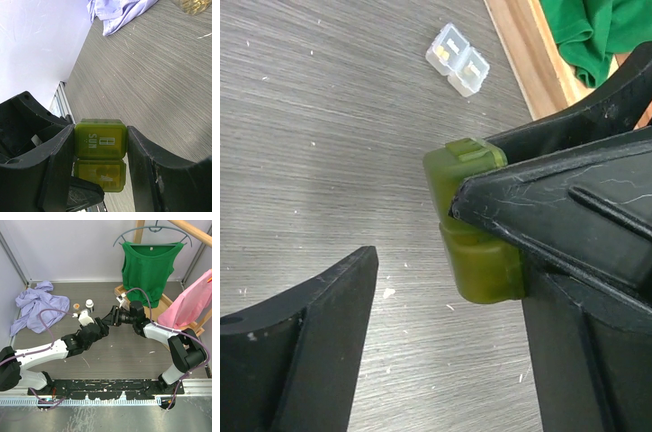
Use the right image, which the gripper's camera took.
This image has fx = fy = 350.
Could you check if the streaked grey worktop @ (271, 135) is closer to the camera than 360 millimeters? yes
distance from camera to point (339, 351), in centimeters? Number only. 10.3
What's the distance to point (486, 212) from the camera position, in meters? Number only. 0.106
